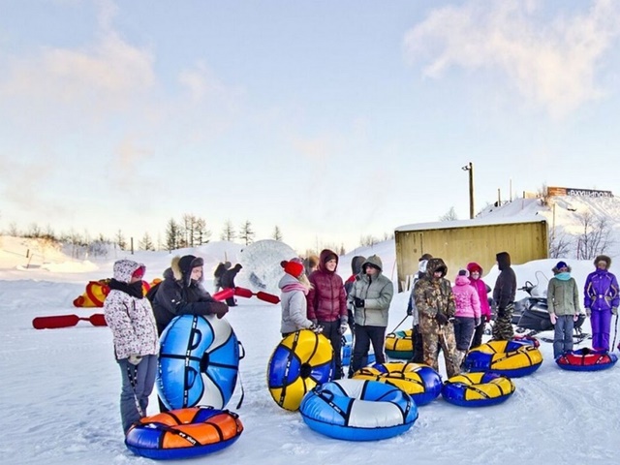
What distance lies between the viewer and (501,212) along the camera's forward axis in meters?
50.9

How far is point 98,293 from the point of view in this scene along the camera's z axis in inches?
635

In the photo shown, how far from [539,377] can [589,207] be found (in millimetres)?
50659

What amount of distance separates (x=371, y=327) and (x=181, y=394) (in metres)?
2.38

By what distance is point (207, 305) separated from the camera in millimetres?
4824

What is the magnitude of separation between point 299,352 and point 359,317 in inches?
48.8

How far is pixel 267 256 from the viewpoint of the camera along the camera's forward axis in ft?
61.2

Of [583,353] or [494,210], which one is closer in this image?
[583,353]

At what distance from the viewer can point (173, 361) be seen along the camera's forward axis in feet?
15.1

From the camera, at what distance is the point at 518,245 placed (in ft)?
50.0

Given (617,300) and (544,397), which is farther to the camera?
(617,300)

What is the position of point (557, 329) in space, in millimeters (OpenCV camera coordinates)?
(3486, 1371, 7281)

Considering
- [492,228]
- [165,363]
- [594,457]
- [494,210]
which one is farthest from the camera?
[494,210]

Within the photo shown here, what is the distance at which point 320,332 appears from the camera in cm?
546

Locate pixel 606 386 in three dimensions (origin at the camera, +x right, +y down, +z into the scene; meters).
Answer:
(3.21, 1.66, 5.58)

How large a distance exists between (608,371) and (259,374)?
14.1 ft

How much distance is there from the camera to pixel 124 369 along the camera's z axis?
4121 mm

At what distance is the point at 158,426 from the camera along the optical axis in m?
3.77

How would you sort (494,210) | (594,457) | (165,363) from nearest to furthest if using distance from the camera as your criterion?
(594,457) < (165,363) < (494,210)

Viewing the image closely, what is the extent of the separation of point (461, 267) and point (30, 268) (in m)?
25.5

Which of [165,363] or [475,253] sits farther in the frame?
[475,253]

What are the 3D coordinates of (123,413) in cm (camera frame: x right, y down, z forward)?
(-150, 145, 416)

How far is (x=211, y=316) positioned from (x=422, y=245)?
483 inches
